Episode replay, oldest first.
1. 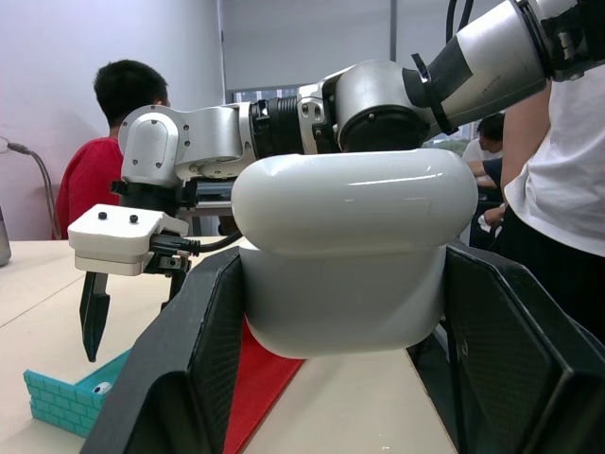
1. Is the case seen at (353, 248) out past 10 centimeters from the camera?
No
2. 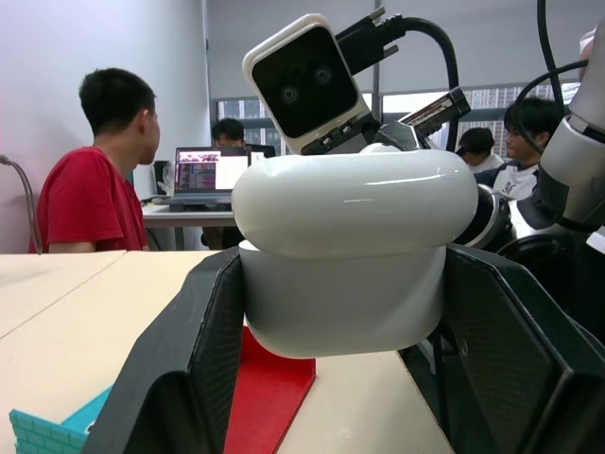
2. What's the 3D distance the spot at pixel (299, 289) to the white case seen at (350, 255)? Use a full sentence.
A straight line from the spot at pixel (299, 289) to the white case seen at (350, 255) would be 1.5 centimeters long.
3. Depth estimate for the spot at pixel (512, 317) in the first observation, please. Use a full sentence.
Along the camera's viewing axis, the spot at pixel (512, 317) in the first observation is 6.4 centimeters out.
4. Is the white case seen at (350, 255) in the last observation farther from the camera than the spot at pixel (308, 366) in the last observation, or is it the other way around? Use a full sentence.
As for the white case seen at (350, 255) in the last observation and the spot at pixel (308, 366) in the last observation, the farther away is the spot at pixel (308, 366) in the last observation.
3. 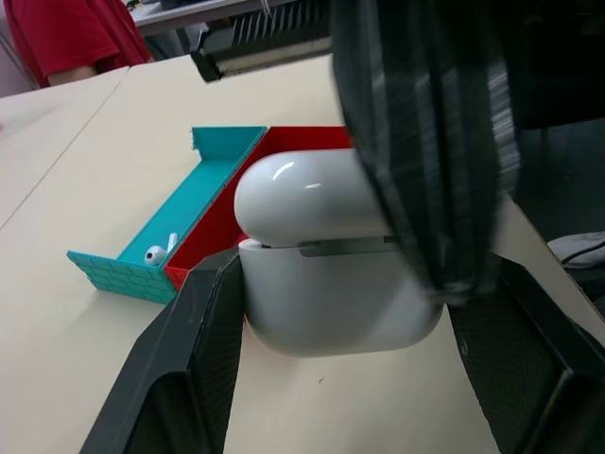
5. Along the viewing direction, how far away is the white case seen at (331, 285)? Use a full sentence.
The photo places the white case seen at (331, 285) at a depth of 8.2 centimeters.
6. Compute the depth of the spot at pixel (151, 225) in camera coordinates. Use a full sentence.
The scene depth at the spot at pixel (151, 225) is 33.4 centimeters.
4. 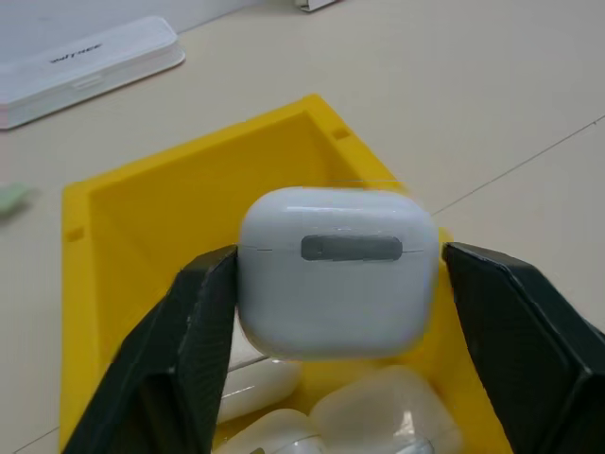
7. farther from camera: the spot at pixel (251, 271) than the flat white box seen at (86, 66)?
No
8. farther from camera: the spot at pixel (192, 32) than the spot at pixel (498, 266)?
Yes
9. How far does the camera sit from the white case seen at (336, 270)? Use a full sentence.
The z-distance from the camera to the white case seen at (336, 270) is 8.7 centimeters.
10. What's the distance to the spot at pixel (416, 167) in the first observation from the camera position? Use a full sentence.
The scene depth at the spot at pixel (416, 167) in the first observation is 7.7 centimeters.
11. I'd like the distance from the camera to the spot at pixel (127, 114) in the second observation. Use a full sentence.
The camera sees the spot at pixel (127, 114) in the second observation at a depth of 103.6 centimeters.
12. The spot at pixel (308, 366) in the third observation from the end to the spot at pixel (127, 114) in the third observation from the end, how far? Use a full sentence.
The actual distance between the spot at pixel (308, 366) in the third observation from the end and the spot at pixel (127, 114) in the third observation from the end is close to 96.4 centimeters.
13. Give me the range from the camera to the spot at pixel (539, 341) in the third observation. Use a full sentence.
The spot at pixel (539, 341) in the third observation has a depth from the camera of 6.1 centimeters.
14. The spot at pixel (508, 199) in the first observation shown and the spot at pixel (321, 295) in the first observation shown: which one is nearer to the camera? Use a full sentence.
Comparing how far the spot at pixel (508, 199) in the first observation shown and the spot at pixel (321, 295) in the first observation shown are from the camera, the nearer is the spot at pixel (321, 295) in the first observation shown.
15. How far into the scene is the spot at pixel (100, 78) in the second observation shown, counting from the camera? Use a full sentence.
From where the picture was taken, the spot at pixel (100, 78) in the second observation shown is about 100.9 centimeters away.
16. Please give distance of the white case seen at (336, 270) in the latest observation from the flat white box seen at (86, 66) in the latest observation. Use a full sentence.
From the white case seen at (336, 270) in the latest observation to the flat white box seen at (86, 66) in the latest observation it is 43.4 centimeters.
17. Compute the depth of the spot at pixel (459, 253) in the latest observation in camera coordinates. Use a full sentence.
Judging by eye, the spot at pixel (459, 253) in the latest observation is 8.8 centimeters from the camera.
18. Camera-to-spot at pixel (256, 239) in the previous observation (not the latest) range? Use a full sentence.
Along the camera's viewing axis, the spot at pixel (256, 239) in the previous observation (not the latest) is 8.0 centimeters out.
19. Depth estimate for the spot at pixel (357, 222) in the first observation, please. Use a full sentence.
The photo places the spot at pixel (357, 222) in the first observation at a depth of 7.6 centimeters.
